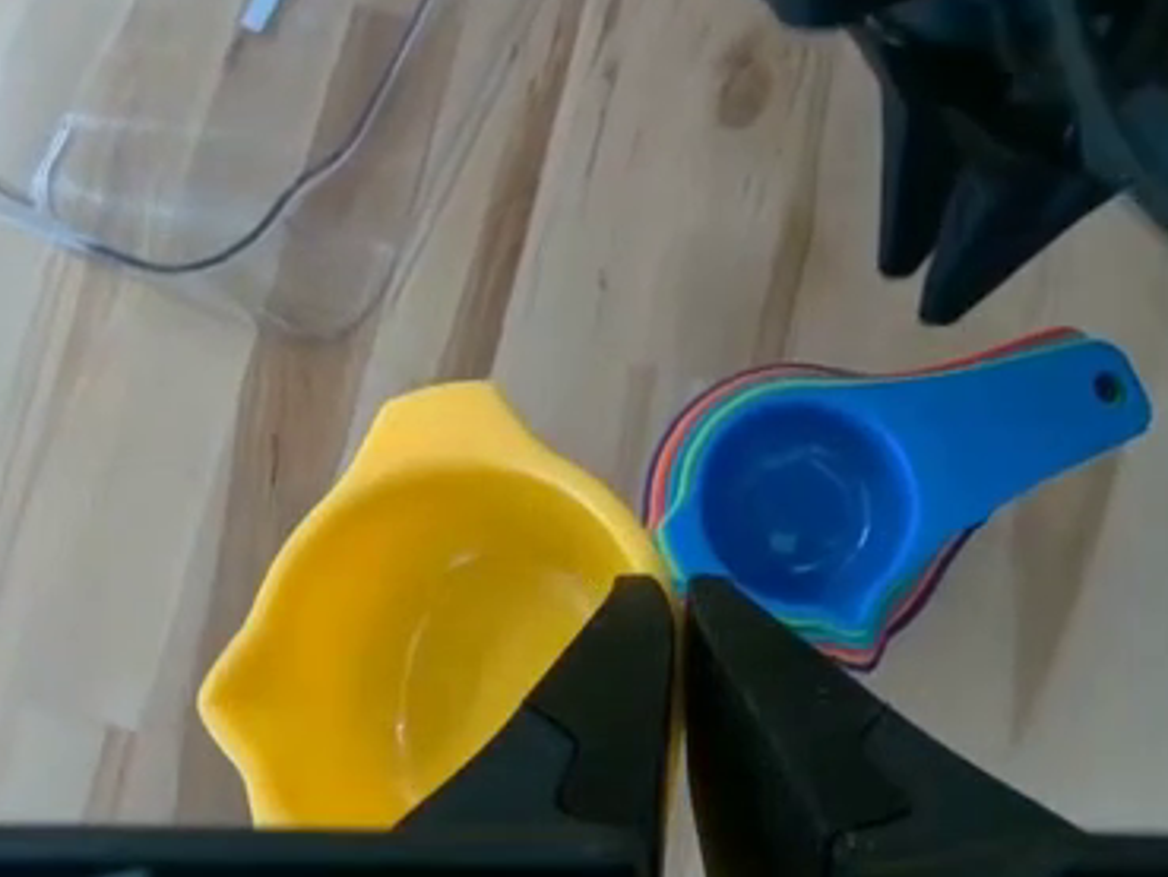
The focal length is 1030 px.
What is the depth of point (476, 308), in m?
0.367
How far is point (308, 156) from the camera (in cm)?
38.4
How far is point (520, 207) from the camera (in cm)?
37.2
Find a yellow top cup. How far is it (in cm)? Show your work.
Position in the image: (451, 561)
Edge pixels: (231, 760), (562, 460)
Size in pixels = sqrt((562 - 231)^2 + (760 - 460)^2) = 447 px
Actual size ≈ 5.3 cm
Distance = focal length * actual size / size in pixels = 1030 * 5.3 / 447 = 12.2 cm
